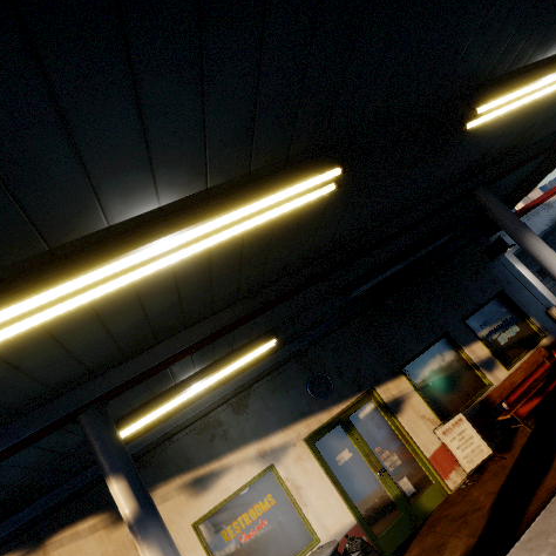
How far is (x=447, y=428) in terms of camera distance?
7.48 metres

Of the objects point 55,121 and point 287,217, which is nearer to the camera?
point 55,121

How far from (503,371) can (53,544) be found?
31.8ft

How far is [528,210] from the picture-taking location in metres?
12.8

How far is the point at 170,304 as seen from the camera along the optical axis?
3488mm

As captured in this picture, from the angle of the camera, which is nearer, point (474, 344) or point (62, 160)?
point (62, 160)

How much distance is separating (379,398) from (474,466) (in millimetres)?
2210

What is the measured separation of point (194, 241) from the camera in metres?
2.68

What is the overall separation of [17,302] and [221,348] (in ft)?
11.6

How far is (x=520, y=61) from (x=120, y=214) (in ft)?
13.3

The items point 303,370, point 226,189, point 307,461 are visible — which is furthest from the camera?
point 303,370

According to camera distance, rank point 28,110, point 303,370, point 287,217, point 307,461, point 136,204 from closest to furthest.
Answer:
point 28,110, point 136,204, point 287,217, point 307,461, point 303,370

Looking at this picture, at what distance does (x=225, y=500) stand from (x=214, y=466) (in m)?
0.62

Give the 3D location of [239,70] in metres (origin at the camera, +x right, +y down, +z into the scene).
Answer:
(-0.19, -1.04, 1.96)

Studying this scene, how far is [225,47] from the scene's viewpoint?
1.81m

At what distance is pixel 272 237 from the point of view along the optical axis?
3628 mm

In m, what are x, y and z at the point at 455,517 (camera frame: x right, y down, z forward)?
(3.10, 4.19, 6.23)

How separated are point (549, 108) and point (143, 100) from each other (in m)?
6.28

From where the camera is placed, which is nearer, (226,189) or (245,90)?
(245,90)

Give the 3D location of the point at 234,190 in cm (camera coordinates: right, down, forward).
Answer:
(-30, -59, 263)

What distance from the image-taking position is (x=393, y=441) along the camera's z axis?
7.66 metres

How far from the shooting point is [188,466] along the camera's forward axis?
687 cm

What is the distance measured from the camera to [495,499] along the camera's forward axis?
19.4 ft
